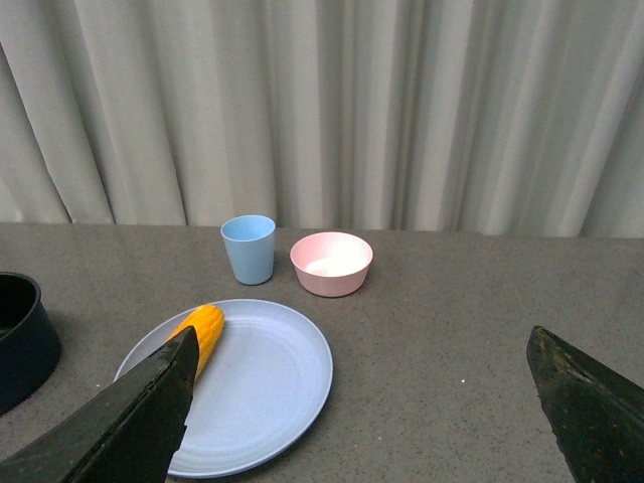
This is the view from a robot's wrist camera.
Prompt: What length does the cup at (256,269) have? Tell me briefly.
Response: It's about 10.4 cm long.

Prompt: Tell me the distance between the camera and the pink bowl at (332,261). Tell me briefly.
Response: That's 63.6 cm.

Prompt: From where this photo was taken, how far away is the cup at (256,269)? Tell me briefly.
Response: The depth is 57.6 cm.

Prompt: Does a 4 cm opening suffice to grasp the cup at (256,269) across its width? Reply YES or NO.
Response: NO

